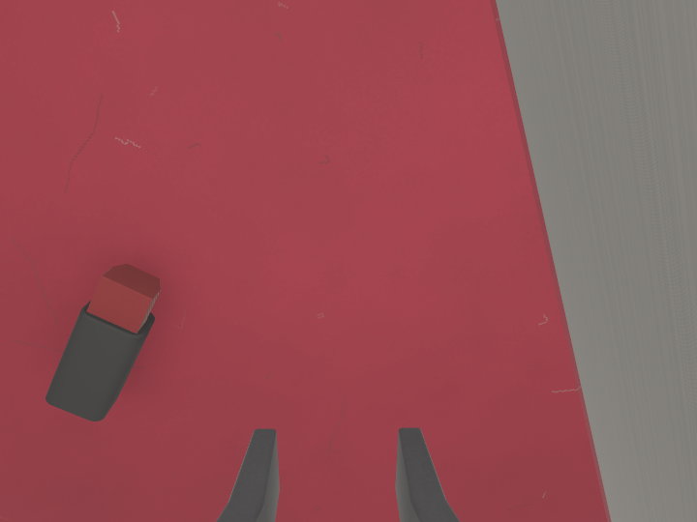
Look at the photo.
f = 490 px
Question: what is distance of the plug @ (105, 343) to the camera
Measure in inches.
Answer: roughly 5.4 inches

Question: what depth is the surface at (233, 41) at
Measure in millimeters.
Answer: roughly 123 millimeters

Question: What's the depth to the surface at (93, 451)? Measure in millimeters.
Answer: roughly 170 millimeters

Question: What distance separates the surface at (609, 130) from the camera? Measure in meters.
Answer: roughly 0.404 meters

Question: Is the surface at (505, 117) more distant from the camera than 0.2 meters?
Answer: nope

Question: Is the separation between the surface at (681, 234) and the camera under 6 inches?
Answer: nope

